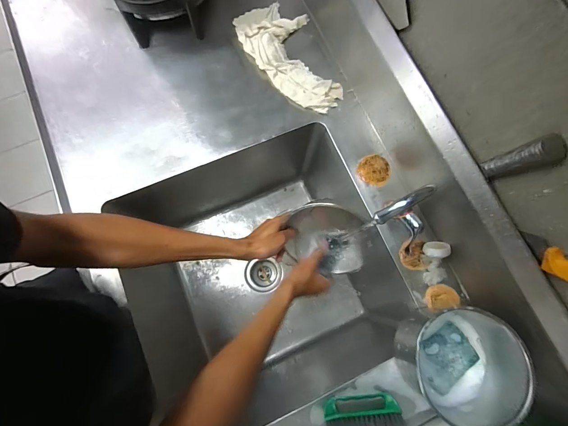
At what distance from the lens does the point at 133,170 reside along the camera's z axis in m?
0.591

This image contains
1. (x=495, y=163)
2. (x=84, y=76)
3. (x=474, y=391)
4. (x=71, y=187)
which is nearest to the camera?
(x=495, y=163)

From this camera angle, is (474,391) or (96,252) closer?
(96,252)

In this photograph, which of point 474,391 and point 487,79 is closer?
point 487,79

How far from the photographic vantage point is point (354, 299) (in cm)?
86.0

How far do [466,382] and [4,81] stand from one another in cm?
235.0

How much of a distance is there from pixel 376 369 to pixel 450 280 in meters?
0.234

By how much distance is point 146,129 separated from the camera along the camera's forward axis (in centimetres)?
61.1

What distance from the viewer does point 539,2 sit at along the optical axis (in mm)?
311

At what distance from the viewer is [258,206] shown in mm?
931

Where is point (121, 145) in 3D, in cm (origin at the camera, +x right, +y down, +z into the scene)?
(-35.1, -14.6, 59.9)

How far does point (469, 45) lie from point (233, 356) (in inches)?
22.31

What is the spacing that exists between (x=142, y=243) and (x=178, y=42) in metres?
0.529

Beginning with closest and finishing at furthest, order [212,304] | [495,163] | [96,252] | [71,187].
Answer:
[96,252]
[495,163]
[71,187]
[212,304]

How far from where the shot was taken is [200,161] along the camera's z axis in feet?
1.976

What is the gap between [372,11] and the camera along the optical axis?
529 millimetres

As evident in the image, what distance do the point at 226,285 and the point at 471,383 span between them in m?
0.644

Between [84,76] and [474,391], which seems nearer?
[474,391]

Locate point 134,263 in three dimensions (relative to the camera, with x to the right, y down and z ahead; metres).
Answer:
(-0.217, 0.073, 0.404)

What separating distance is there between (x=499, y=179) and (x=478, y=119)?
0.318ft

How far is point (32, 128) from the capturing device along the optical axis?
1.538m

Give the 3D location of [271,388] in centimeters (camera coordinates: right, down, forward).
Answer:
(-3.1, 41.8, 66.4)

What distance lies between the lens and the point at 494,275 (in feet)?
1.650
